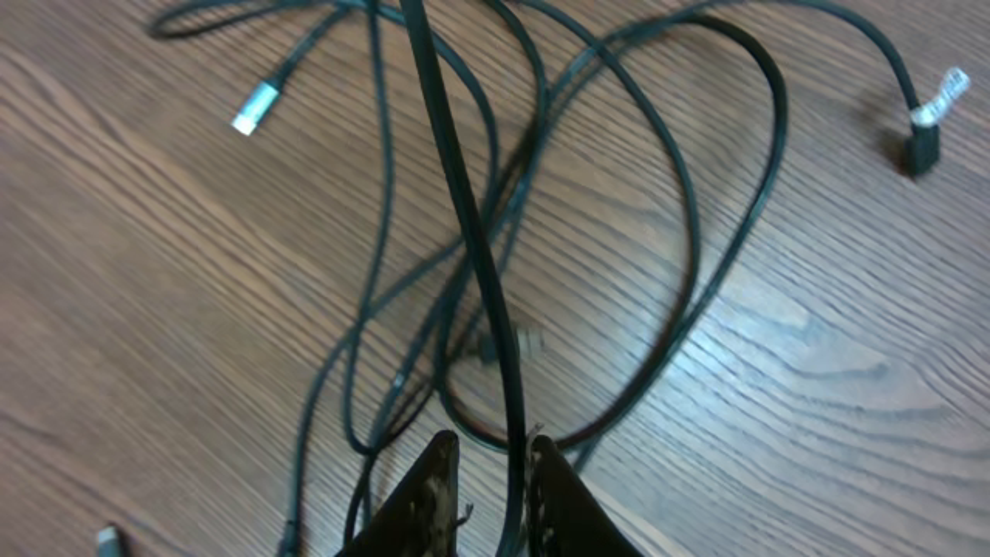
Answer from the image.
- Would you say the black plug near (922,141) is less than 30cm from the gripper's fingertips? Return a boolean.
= true
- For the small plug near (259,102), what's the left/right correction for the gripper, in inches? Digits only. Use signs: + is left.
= 4.9
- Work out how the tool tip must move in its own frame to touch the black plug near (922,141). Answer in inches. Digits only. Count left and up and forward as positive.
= [-7.2, 1.3, 5.8]
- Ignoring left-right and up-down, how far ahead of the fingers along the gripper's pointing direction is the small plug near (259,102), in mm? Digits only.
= 204
